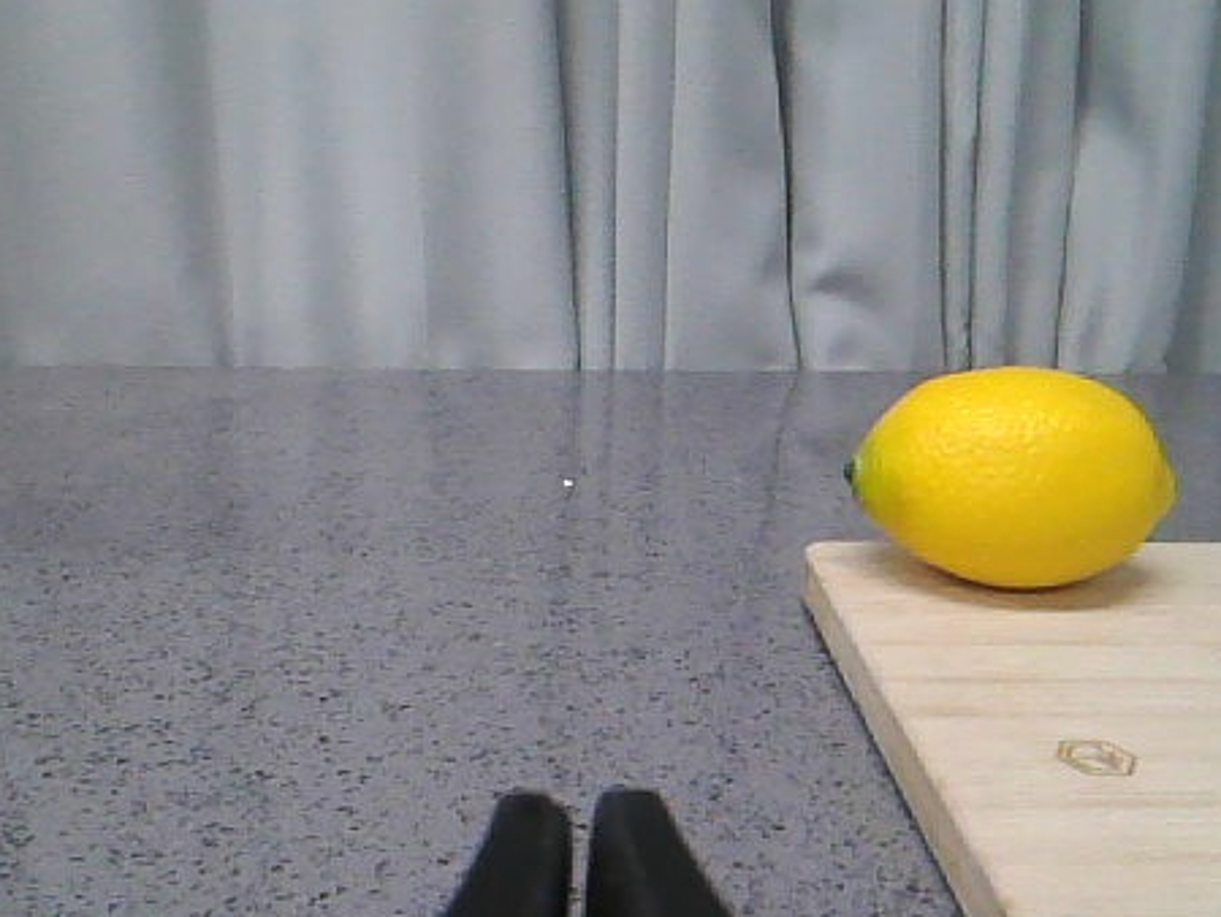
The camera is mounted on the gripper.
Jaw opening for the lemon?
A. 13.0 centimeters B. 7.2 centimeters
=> B
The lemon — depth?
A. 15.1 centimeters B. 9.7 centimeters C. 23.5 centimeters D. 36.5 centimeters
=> D
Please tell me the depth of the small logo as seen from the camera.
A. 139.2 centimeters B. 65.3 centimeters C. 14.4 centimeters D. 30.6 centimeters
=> D
